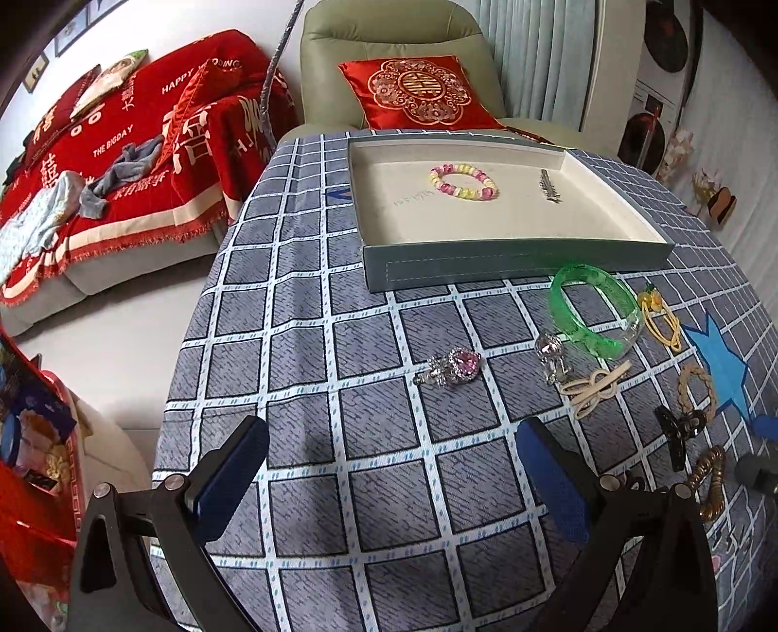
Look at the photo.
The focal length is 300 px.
As seen in the frame, should the pink gem brooch be carried up or down to reach the silver clip?
Up

If someone slid the tray at (511, 262) over to the pink gem brooch, would it travel up or down in the frame?
Down

to bring the tray at (511, 262) to the silver clip, closer to camera or farther from camera?
Farther

Thinking about the silver clip, would the pink gem brooch need to go farther away from the camera or closer to the camera to end up in the same spot?
Farther

